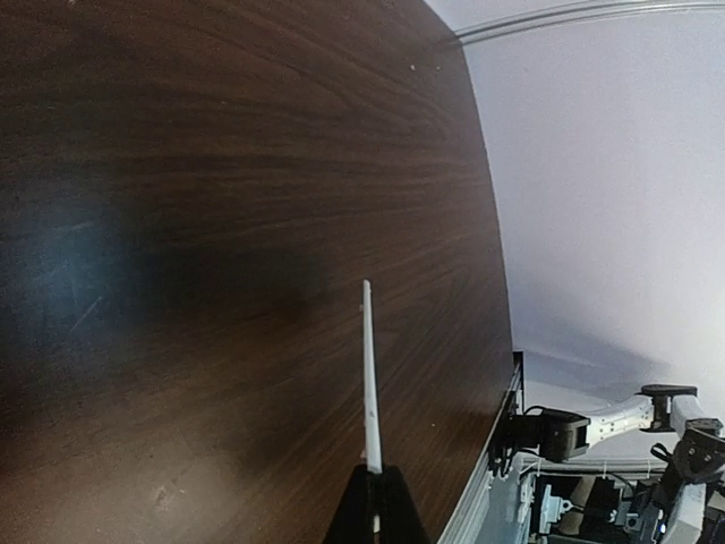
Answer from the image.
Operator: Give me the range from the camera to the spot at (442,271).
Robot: Estimated at 16.4 in.
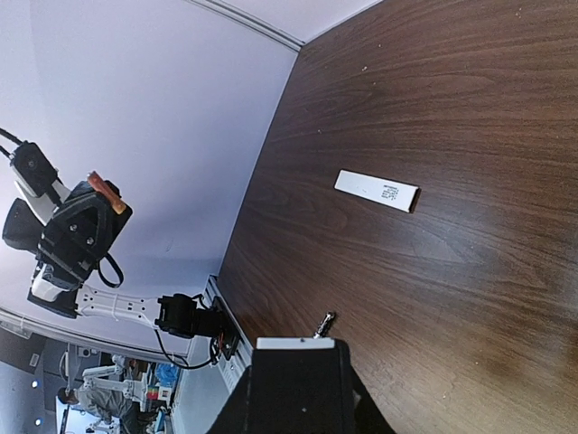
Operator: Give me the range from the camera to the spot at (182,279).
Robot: Estimated at 32.1 in.
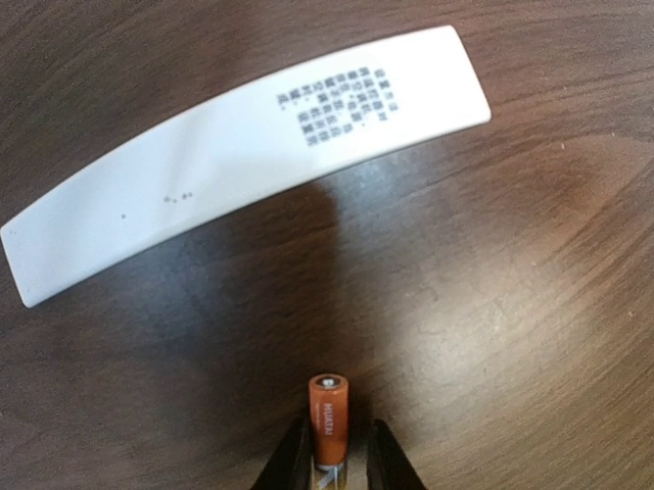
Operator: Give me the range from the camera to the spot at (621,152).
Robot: Estimated at 3.3 in.
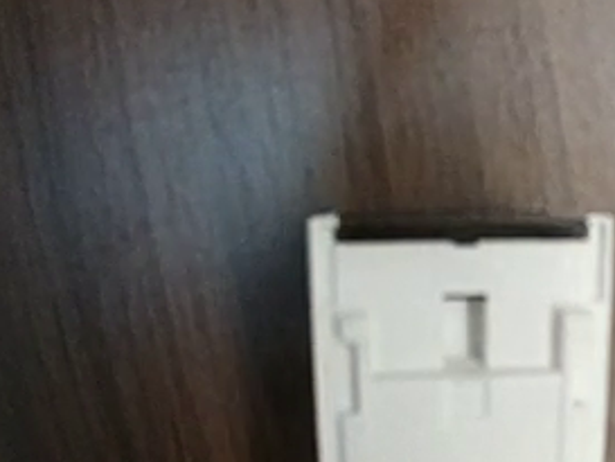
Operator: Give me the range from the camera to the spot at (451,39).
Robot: Estimated at 3.7 in.
